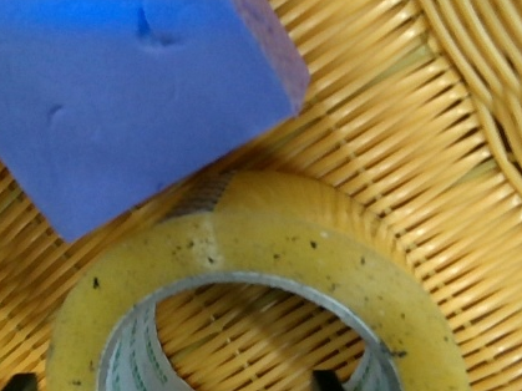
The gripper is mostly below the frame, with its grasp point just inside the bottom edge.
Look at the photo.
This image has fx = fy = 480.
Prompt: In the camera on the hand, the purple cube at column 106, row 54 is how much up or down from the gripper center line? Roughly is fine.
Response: Up: 10 cm

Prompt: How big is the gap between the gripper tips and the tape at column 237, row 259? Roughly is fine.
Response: 8 cm

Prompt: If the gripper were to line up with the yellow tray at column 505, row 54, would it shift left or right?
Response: Right

